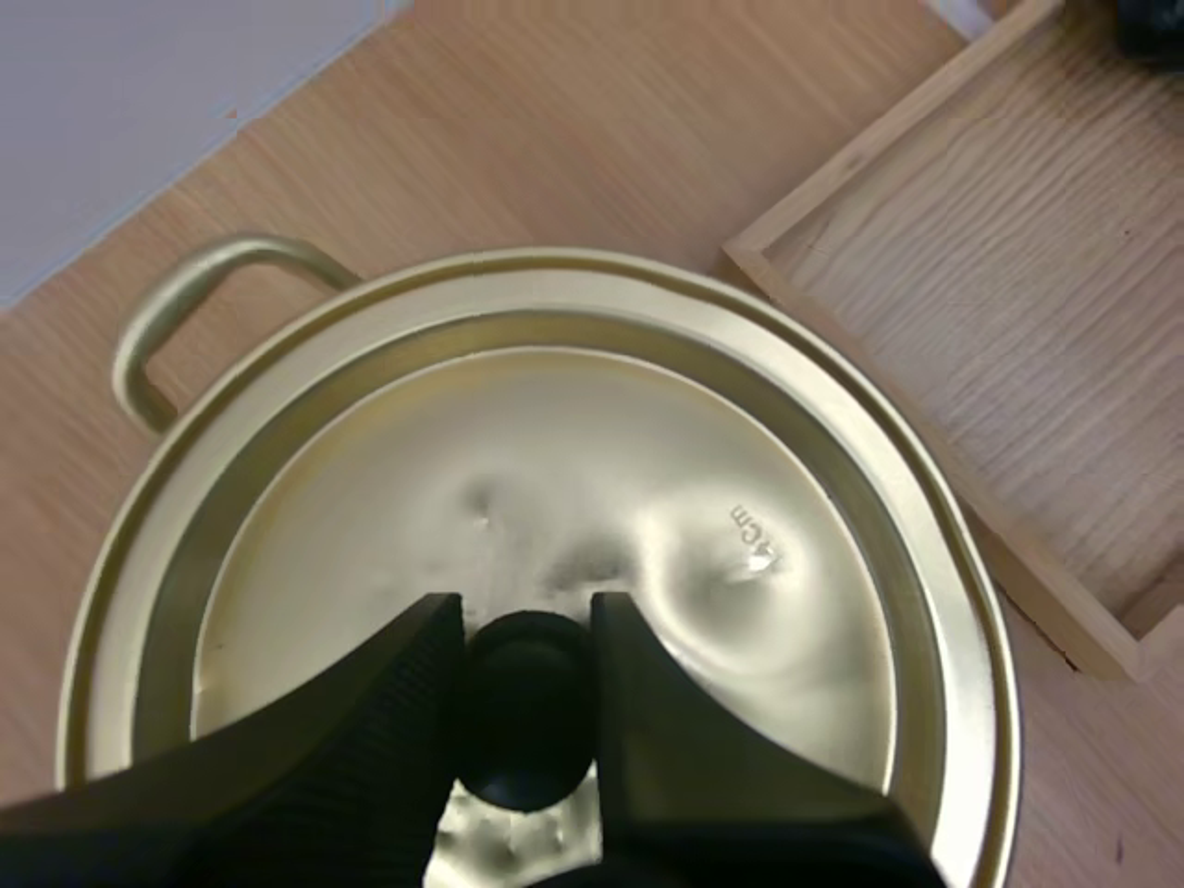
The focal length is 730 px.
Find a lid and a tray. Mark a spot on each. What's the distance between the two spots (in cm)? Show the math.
Lid: pixel (544, 430), depth ~ 14.6 cm
Tray: pixel (981, 250), depth ~ 22.1 cm
Difference across the image ~ 14.0 cm
Depth difference = 22.1 - 14.6 = 7.5 cm
Total distance = sqrt(difference across the image**2 + depth difference**2) = sqrt(14.0**2 + 7.5**2) = 15.9 cm
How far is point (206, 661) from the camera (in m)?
0.143
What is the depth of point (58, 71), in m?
0.255
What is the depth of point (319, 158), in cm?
24.4
